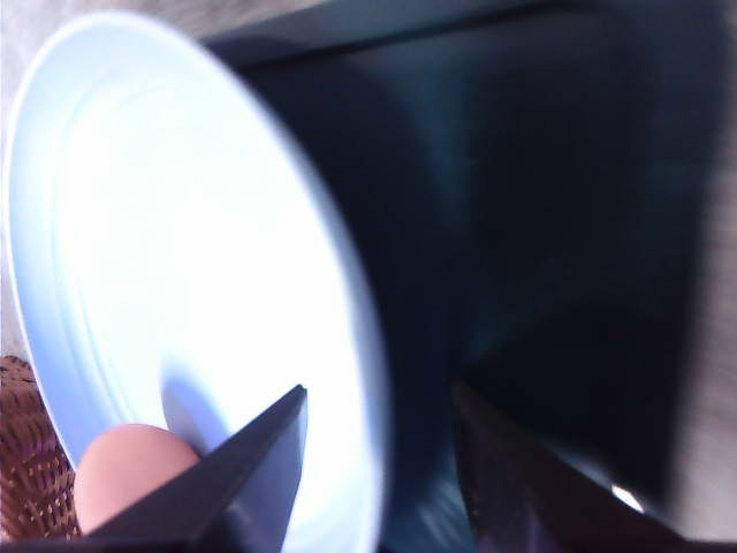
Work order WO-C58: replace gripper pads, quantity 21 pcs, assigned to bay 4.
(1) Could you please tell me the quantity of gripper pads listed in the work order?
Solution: The work order lists 21 pcs.
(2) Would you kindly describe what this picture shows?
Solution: A gripper's dark fingers are over a pale, round plate with a pinkish-brown, egg-like object near its edge, beside a dark rectangular object and part of a brown woven basket.
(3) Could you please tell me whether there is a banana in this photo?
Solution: No, there is no banana in view.
(4) Which one's further back, the spot at pixel [438, 394] or the egg at [133, 472]?
Solution: The egg at [133, 472].
